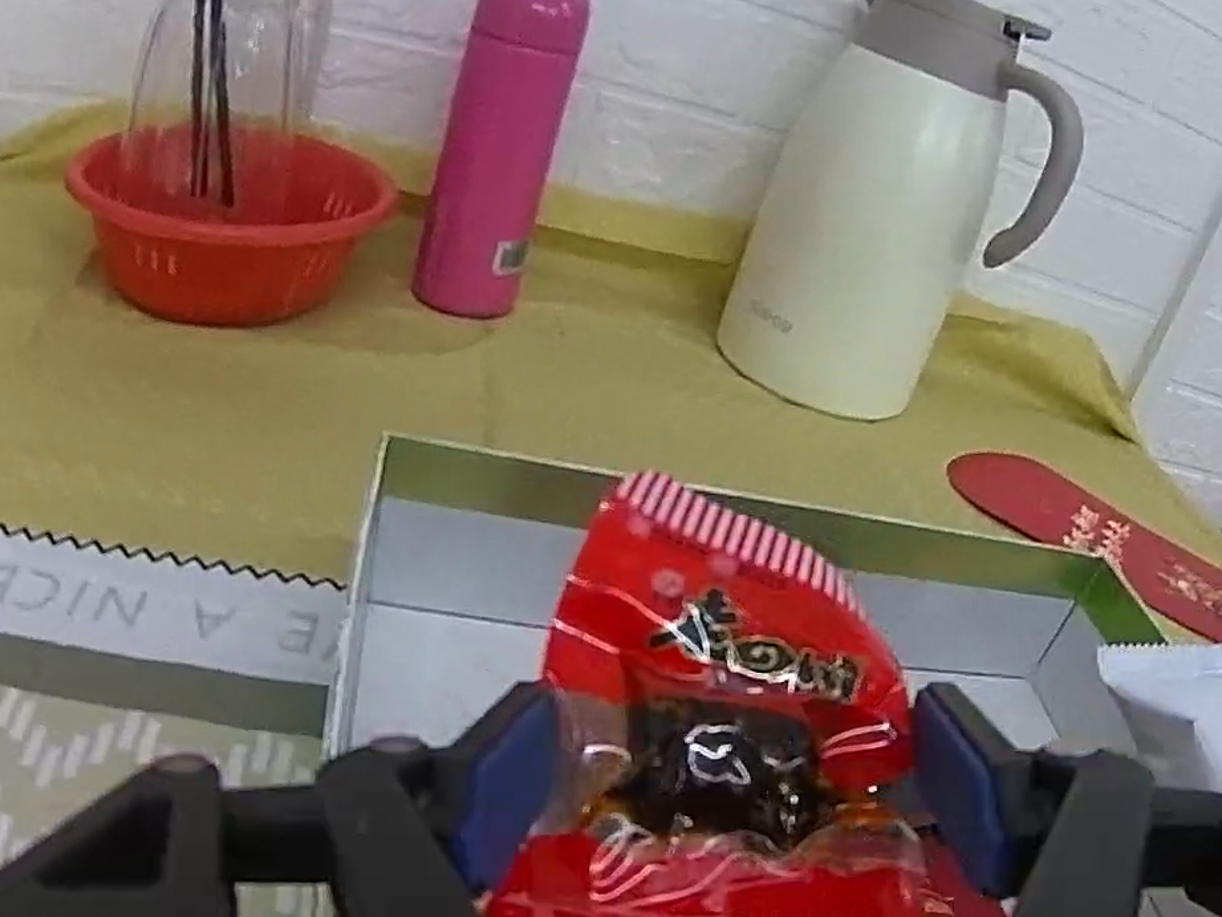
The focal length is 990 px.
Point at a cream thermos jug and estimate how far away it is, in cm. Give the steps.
Location: (886, 206)
Edges: (783, 145), (1008, 262)
Apparent size = √((1008 − 783)² + (262 − 145)²) = 254 px
Real size ≈ 14.9 cm
Distance = focal length × real size ÷ apparent size = 990 × 14.9 ÷ 254 = 58.1 cm
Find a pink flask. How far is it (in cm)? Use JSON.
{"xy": [502, 140], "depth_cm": 50.1}
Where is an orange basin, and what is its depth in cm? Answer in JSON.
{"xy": [230, 232], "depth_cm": 39.2}
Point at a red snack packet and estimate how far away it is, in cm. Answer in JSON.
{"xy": [727, 697], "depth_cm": 15.2}
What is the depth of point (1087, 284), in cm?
74.0
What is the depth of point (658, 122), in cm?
60.3
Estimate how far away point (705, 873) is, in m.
0.139
